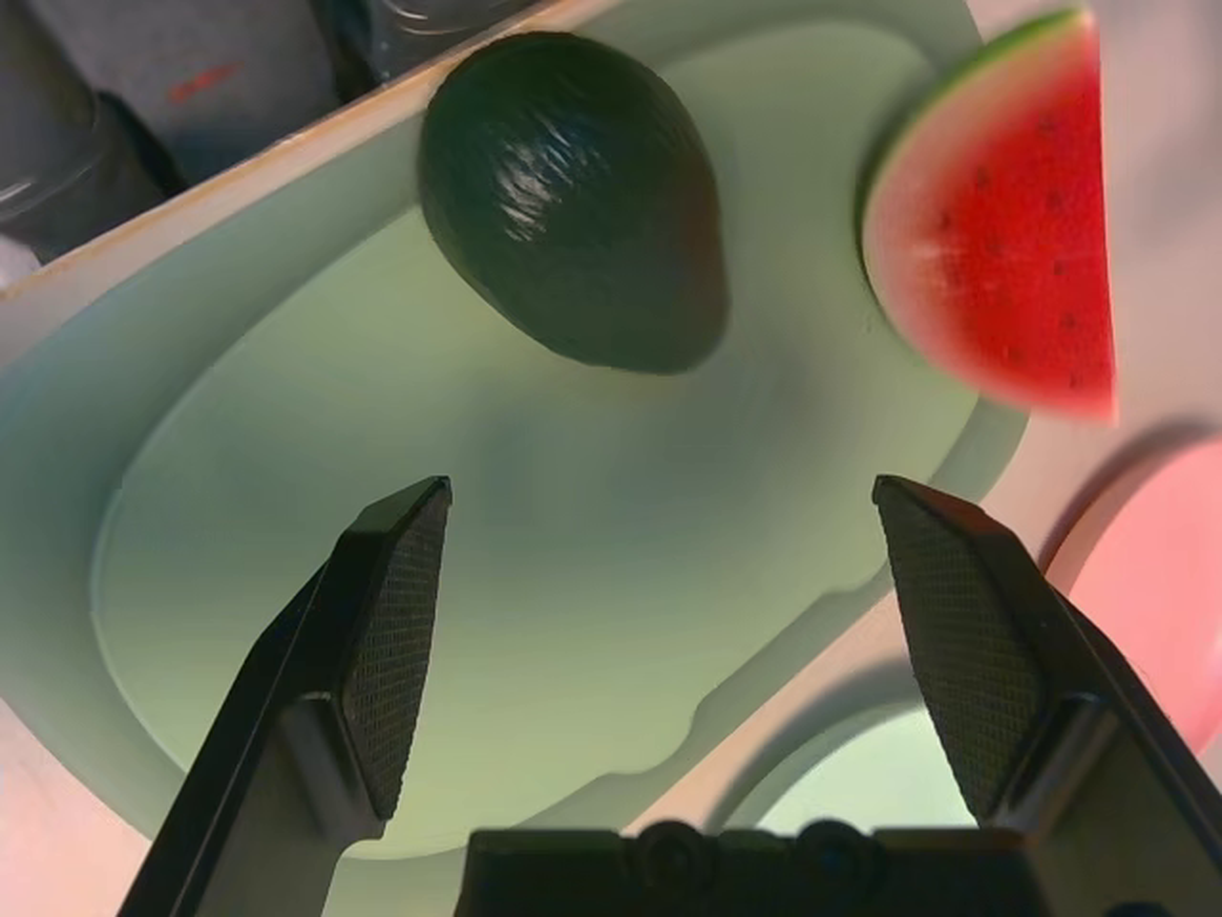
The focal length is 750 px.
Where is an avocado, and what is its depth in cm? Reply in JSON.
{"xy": [569, 205], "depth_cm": 16.0}
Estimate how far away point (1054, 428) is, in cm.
29.3
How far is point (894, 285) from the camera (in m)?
0.24
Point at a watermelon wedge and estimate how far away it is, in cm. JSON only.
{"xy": [982, 218], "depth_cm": 22.2}
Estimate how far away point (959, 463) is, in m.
0.27
